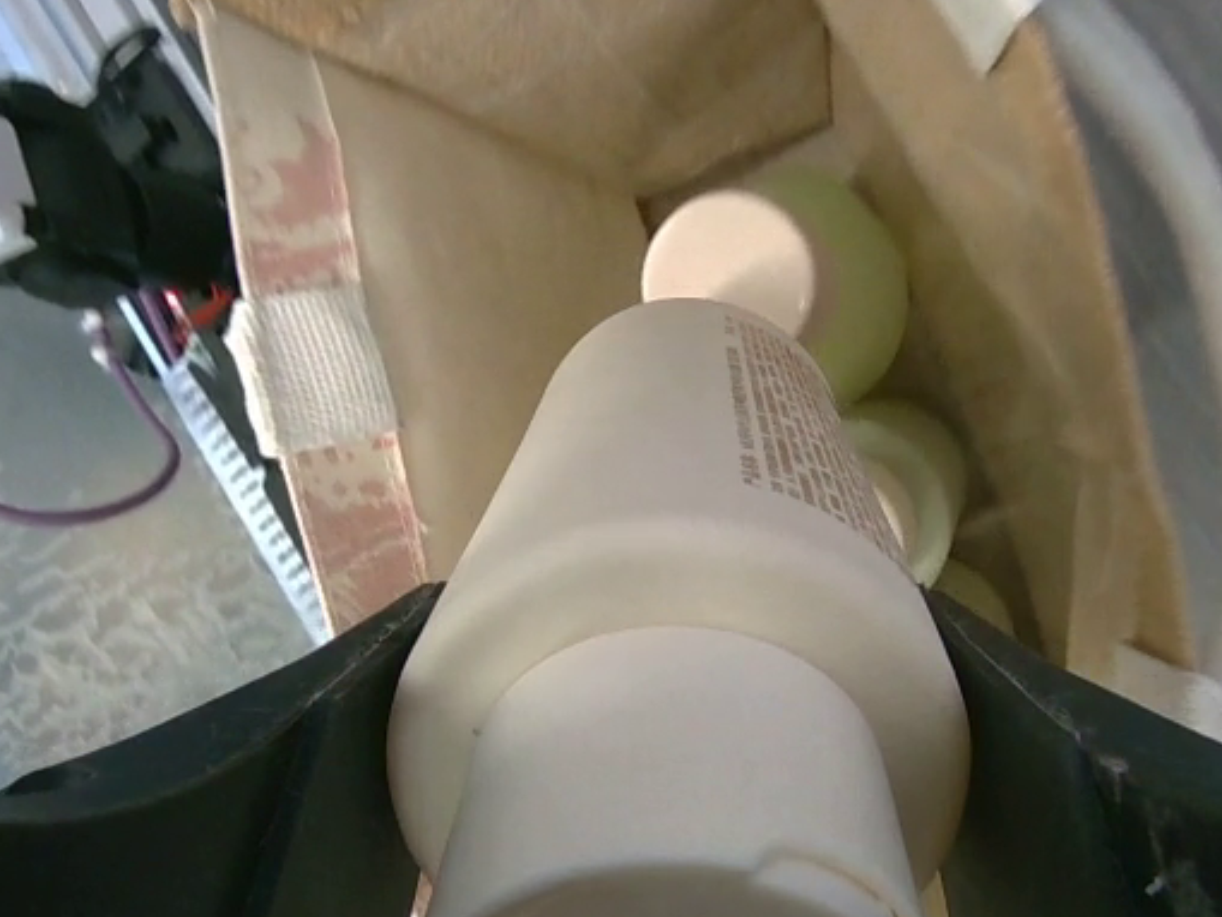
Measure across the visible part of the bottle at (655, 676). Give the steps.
Real size: about 6.2 cm
Endpoints: (402, 674), (957, 679)
Size in pixels = sqrt((957 - 402)^2 + (679 - 674)^2) = 555 px
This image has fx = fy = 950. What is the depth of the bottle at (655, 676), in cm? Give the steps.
Distance from the camera = focal length * real size / size in pixels = 950 * 6.2 / 555 = 10.6 cm
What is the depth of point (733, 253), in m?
0.250
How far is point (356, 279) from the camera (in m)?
0.249
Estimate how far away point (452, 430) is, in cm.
26.7
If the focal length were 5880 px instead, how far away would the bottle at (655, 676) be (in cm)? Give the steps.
Distance from the camera = focal length * real size / size in pixels = 5880 * 6.2 / 555 = 65.7 cm
